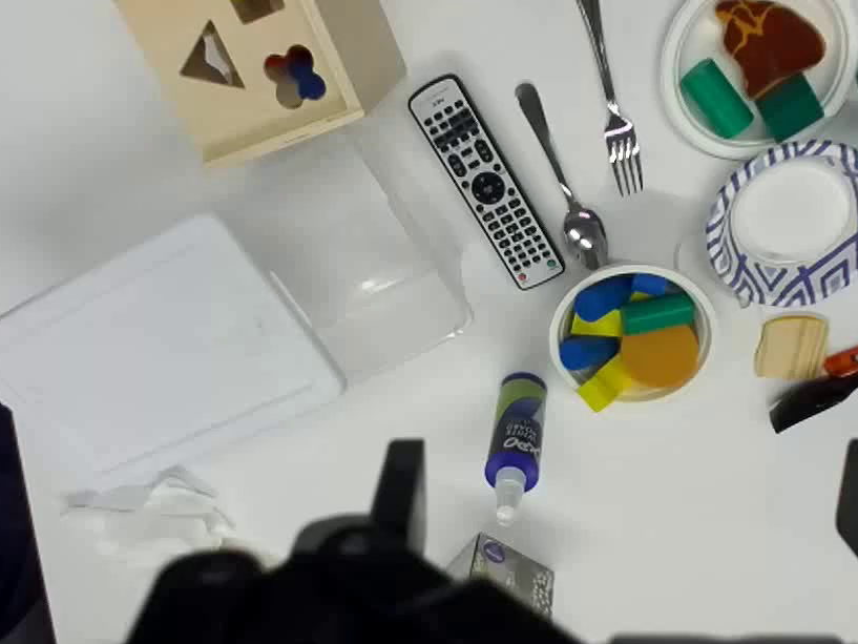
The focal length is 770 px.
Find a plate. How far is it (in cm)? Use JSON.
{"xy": [672, 74], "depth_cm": 62.4}
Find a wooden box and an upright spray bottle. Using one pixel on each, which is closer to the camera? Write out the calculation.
Wooden box: pixel (249, 117), depth ≈ 55.1 cm
Upright spray bottle: pixel (521, 420), depth ≈ 73.5 cm
Depths: 55.1 < 73.5
Answer: wooden box
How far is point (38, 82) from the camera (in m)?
0.694
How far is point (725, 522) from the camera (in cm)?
89.8
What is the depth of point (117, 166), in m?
0.730
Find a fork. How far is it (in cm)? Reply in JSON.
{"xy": [620, 130], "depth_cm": 66.2}
